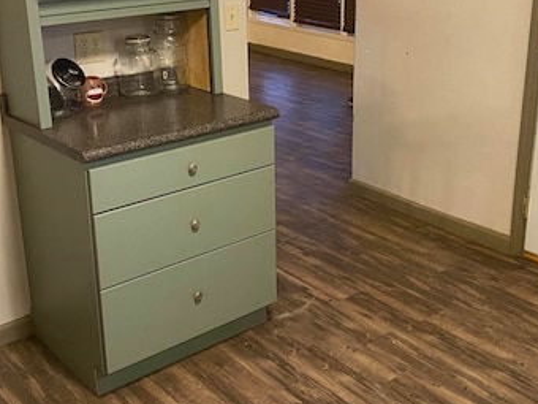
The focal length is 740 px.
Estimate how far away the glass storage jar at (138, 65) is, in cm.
291.4
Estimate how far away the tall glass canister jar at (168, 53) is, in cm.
294.5
